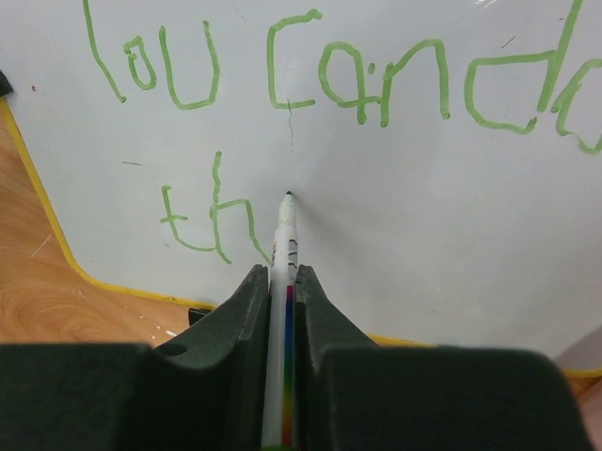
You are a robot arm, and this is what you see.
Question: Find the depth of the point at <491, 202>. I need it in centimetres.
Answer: The point at <491, 202> sits about 18.1 centimetres away.

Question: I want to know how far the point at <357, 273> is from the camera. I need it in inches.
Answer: Around 8.8 inches.

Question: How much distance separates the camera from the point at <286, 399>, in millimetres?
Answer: Its depth is about 97 millimetres.

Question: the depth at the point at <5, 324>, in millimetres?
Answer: About 307 millimetres.

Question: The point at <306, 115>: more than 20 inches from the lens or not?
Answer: Nope.

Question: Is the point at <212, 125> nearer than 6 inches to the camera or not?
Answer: Nope.

